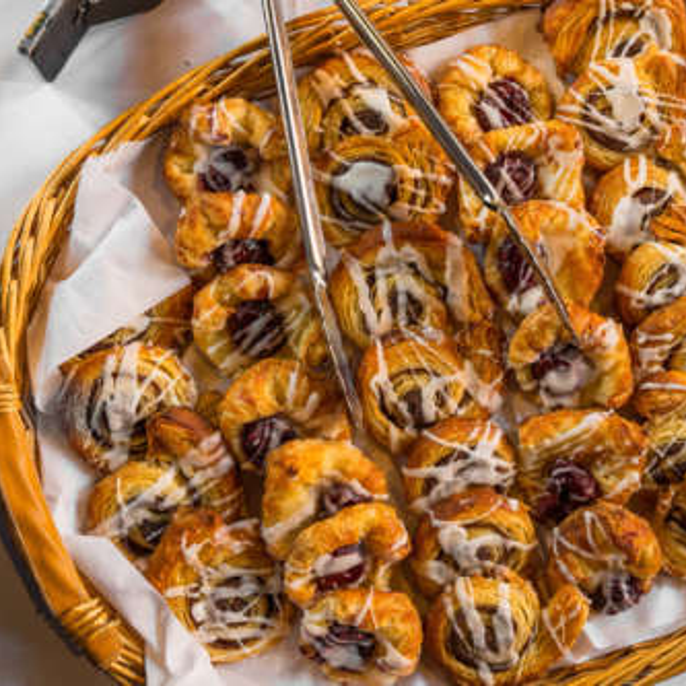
Distance of the golden brown crust at pixel x=406, y=283 from the lens? Give it in inches. Roughly is fine. Return JSON. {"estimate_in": 30}
How much distance lies between the golden brown crust at pixel x=406, y=283 and the spot at x=497, y=516, point to point? Give it in inches. Roughly is fine. Return JSON. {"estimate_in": 5}
From this vantage point, how far off is the spot at x=497, y=516? Give it in inches. Roughly is fine. Return JSON. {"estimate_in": 29}
Now find how far the spot at x=561, y=382 is from the spot at x=534, y=534. Give it in inches. Roughly is fine. Return JSON. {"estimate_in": 3}
Can you tell how far the spot at x=122, y=161 is from the camera? Give it in inches. Roughly is fine. Return JSON. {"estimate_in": 31}
